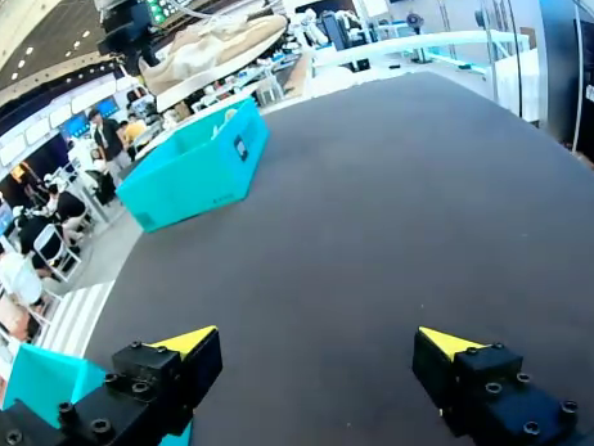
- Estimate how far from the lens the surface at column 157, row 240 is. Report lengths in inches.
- I'd estimate 22in.
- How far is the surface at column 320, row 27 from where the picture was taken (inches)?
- Looks like 116in.
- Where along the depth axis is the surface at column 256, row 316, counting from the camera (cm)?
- Around 31cm.
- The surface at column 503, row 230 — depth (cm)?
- I'd estimate 26cm.
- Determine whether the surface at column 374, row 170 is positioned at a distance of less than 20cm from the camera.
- Nope.
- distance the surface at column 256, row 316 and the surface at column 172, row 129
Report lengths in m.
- That's roughly 2.62m.
